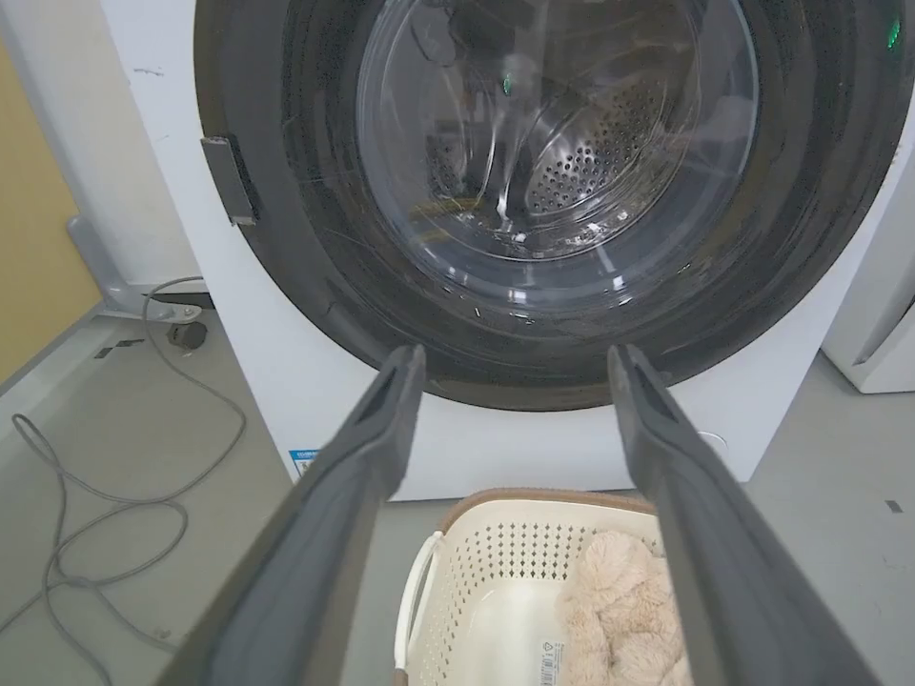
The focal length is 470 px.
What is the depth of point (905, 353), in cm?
74.9
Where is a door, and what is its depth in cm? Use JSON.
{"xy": [805, 239], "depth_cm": 37.5}
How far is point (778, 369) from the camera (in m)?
0.515
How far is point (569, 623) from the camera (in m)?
0.438
